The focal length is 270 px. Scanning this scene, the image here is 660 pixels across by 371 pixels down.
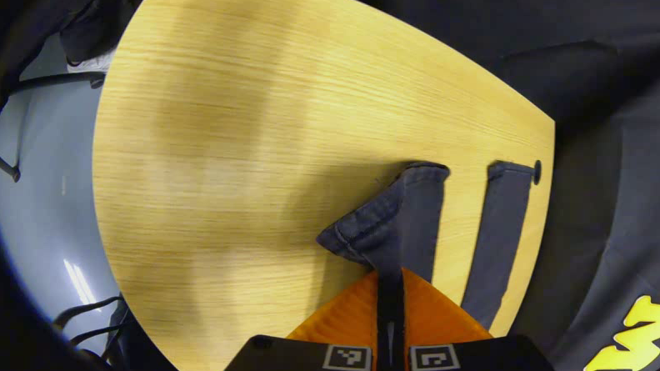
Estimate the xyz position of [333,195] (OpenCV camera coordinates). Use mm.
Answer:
(3, 9, 210)

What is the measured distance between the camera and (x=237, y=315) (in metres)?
0.186

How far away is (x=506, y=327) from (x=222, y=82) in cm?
82.5

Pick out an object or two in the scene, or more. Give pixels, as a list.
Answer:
- cuff (392, 221)

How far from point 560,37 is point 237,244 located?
762mm

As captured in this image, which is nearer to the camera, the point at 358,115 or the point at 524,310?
the point at 358,115

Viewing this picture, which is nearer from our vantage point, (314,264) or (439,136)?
(314,264)

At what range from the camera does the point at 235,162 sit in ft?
0.558

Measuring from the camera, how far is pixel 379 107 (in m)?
0.214

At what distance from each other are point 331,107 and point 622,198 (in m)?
0.616

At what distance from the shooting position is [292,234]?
0.199 metres

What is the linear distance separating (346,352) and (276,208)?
134 mm

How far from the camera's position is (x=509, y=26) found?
0.431 meters

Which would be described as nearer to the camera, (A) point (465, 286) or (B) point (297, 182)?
(B) point (297, 182)

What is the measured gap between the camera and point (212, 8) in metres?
0.133

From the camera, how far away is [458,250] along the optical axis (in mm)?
310

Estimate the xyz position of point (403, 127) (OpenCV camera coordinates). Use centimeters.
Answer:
(6.6, -6.0, 23.1)

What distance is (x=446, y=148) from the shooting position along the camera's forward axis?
0.865ft
